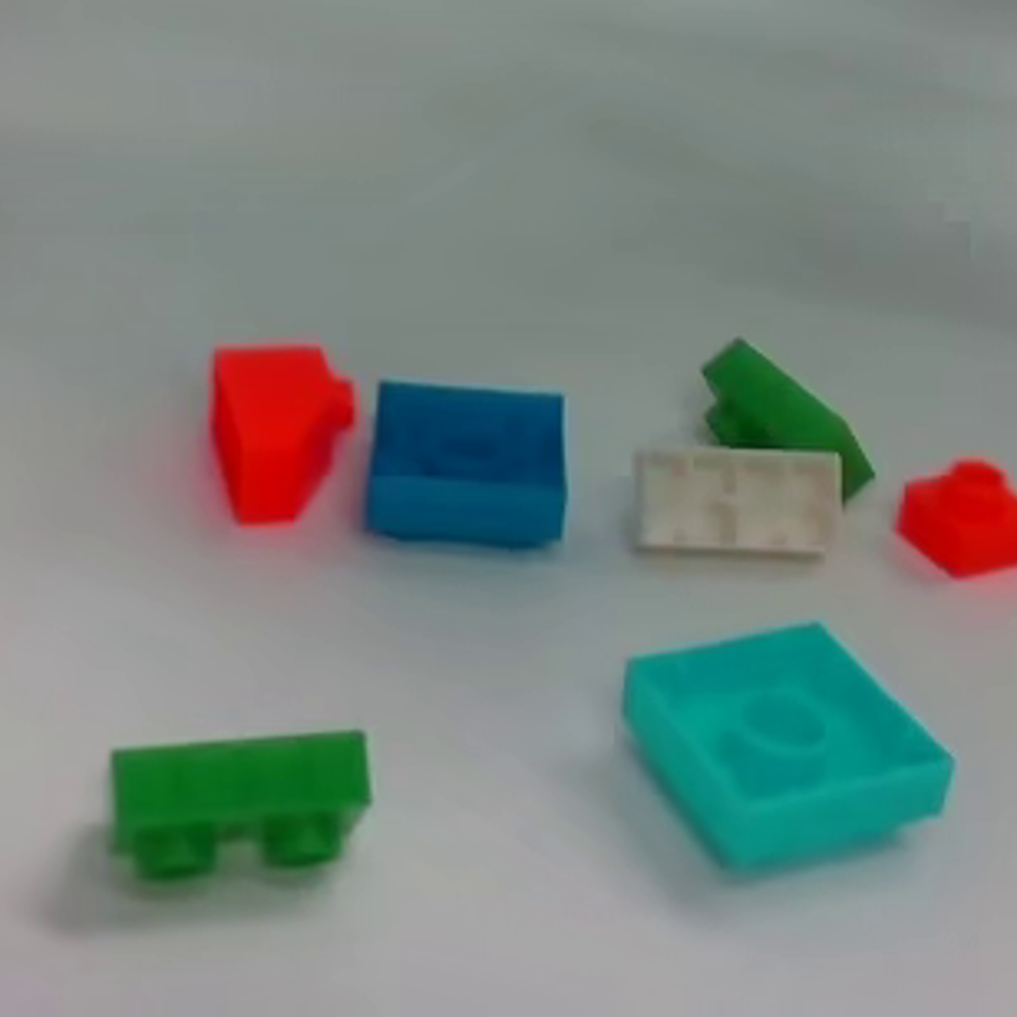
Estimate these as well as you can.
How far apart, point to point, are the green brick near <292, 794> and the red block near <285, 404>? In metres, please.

0.094 metres

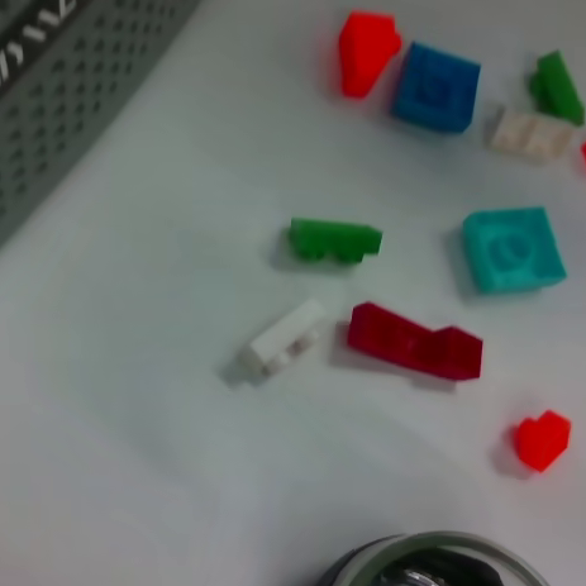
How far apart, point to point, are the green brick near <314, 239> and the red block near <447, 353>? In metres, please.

0.064 metres

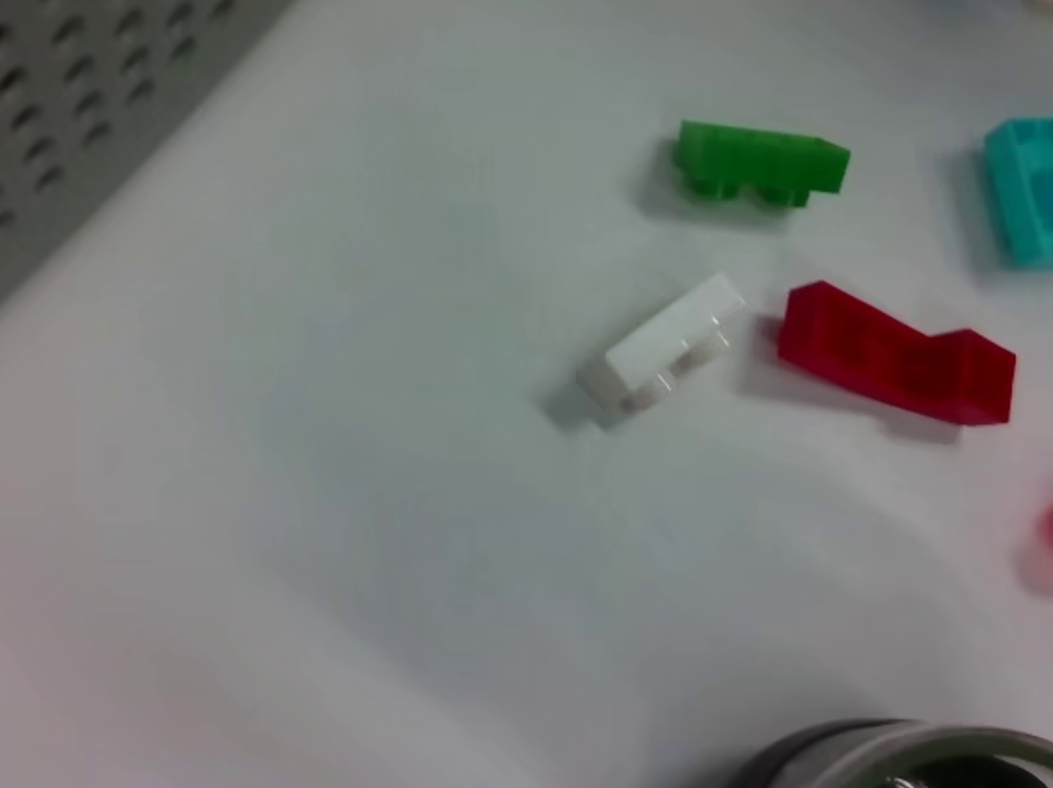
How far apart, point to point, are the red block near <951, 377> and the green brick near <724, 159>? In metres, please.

0.064 metres

